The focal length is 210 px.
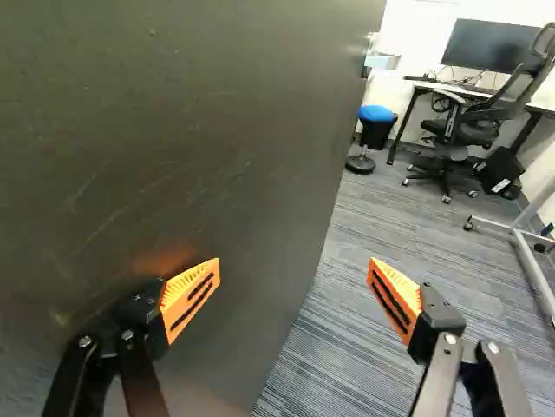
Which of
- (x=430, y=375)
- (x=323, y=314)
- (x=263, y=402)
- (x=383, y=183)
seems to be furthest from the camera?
(x=383, y=183)

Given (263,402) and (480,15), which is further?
(480,15)

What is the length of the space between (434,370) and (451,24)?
10.154 ft

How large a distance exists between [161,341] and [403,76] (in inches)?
122.42

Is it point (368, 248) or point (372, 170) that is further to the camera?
point (372, 170)

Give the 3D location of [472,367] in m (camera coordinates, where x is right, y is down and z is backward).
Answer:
(0.094, 0.074, -0.098)

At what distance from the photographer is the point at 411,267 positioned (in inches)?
49.08

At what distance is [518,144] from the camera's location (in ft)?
6.630

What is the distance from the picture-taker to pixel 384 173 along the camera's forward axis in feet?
7.162

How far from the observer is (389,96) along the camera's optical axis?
8.128ft

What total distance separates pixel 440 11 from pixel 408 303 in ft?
10.095

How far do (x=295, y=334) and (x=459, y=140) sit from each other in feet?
6.222

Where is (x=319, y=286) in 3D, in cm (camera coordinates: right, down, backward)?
(19.0, 36.7, -111.2)

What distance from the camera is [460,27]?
1726mm

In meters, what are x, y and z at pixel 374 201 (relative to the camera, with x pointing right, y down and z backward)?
(0.771, -0.143, -1.760)

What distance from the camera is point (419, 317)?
11.2 cm

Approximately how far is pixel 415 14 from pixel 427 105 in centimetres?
88.5

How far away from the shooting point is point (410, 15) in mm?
1996

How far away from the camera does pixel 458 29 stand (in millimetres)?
1737

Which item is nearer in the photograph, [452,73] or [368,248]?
[368,248]

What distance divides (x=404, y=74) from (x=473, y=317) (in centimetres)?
251.6

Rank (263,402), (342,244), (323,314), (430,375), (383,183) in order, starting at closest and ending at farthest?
(430,375) → (263,402) → (323,314) → (342,244) → (383,183)

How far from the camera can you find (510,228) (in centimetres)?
141.7
